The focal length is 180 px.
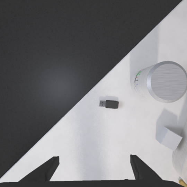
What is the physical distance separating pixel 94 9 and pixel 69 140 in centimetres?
91.0

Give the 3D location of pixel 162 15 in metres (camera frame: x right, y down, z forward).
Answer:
(0.403, -0.459, 1.041)

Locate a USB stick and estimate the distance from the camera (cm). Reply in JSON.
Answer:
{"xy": [109, 104], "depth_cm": 34.6}

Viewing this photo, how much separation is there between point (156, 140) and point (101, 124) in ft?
0.370

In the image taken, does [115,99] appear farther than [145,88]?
Yes

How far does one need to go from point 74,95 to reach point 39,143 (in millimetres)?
725

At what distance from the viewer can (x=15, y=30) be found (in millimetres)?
1084

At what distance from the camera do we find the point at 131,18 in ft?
3.444

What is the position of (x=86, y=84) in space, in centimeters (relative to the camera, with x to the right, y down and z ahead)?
(-4.2, -5.4, 107.8)

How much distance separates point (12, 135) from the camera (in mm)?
1111

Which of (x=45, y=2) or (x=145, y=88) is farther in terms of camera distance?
(x=45, y=2)

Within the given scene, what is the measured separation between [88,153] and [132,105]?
12.9 cm

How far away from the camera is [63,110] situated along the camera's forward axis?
3.579ft

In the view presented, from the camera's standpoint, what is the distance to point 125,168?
1.178ft

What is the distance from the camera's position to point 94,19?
1.060m

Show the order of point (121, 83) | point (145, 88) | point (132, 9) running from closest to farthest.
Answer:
point (145, 88) < point (121, 83) < point (132, 9)

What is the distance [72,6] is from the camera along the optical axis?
1063 mm

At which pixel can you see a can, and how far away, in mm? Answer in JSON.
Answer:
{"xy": [161, 82], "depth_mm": 217}

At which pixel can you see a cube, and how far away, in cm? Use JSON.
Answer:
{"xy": [168, 138], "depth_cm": 32.2}

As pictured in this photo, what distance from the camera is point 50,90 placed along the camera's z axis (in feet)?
3.575
